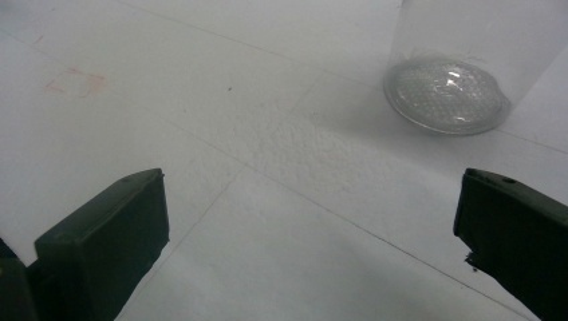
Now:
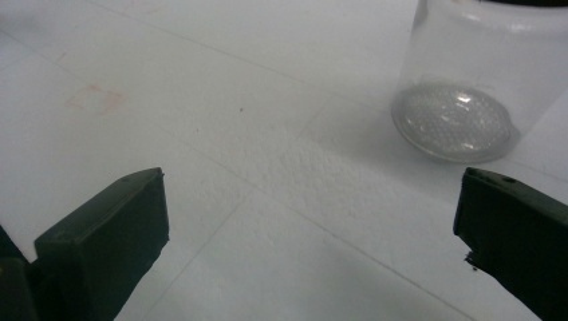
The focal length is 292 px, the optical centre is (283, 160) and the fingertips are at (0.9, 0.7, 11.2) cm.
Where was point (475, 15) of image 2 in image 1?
out of view
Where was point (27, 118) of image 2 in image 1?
[5, 103]
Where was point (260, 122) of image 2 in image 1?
[249, 100]
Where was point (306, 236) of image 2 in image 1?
[299, 211]
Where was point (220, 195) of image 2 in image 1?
[210, 174]
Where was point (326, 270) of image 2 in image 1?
[320, 245]
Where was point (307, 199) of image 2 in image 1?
[299, 176]
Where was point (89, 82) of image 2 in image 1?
[68, 65]
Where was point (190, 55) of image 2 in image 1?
[175, 36]
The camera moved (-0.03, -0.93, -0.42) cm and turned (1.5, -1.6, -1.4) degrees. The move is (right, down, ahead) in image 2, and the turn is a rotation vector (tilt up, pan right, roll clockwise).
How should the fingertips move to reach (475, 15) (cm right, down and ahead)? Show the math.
Same point in image 1: out of view, so can't triangulate
Estimated depth ≈ 15.0 cm
Right of the camera = (x - centre x) × depth / focal length = (475 - 283) × 15.0 / 292 = 9.9 cm
Down from the camera = (y - centre y) × depth / focal length = (15 - 160) × 15.0 / 292 = -7.4 cm
From the fingertips = (right, down, depth) - fingertips = (9.9, -7.4, 15.0) - (0.9, 0.7, 11.2) = (9.0, -8.1, 3.8) cm
Between the fingers? no
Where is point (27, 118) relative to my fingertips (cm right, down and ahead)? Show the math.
Same point in image 1: (5, 103)
Lens distortion: small
With the camera's turn undone = (5, 103) rotated by (-1.5, 1.6, 1.4) degrees = (23, 106)
Parallax in y = 106 - 118 = -12 px
Pixels from centre = 106 - 160 = -54 px
Depth = (focal length × move down - pixels from centre × move ahead) / parallax = (292 × (-0.93) - (-54) × (-0.42)) / (-12) = (-271.56 - 22.68) / (-12) = -294.24 / (-12) = 24.5 cm
Right of the camera ≈ -21.7 cm
Down from the camera ≈ -3.6 cm
From the fingertips = (right, down, depth) - fingertips = (-21.7, -3.6, 24.5) - (0.9, 0.7, 11.2) = (-22.6, -4.3, 13.3) cm
Between the fingers? no
